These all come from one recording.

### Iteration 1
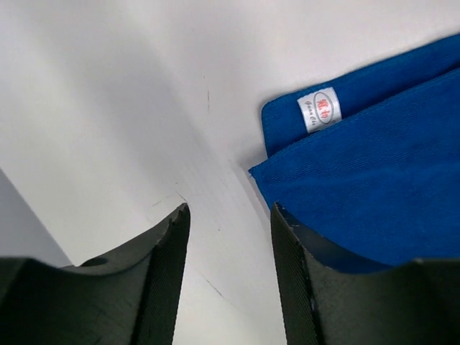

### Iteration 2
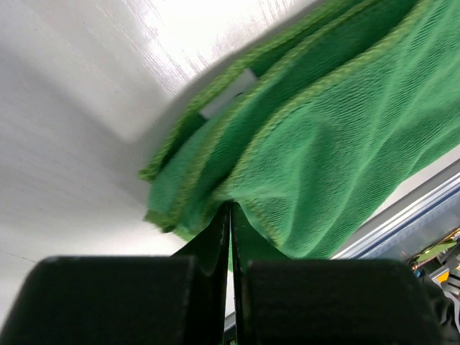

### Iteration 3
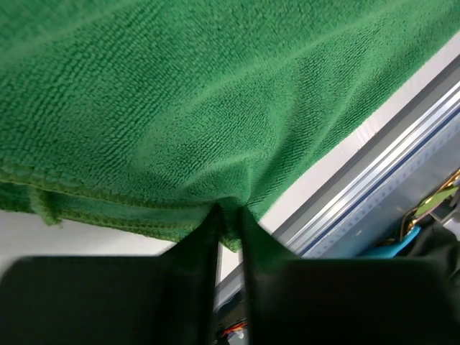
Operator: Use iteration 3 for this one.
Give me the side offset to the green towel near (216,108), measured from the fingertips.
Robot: left: 0.004 metres
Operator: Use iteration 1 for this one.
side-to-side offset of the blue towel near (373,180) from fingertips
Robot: right: 0.115 metres
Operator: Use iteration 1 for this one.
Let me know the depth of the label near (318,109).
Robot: 0.204 metres
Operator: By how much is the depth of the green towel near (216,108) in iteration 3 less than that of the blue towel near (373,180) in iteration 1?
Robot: 0.114 metres
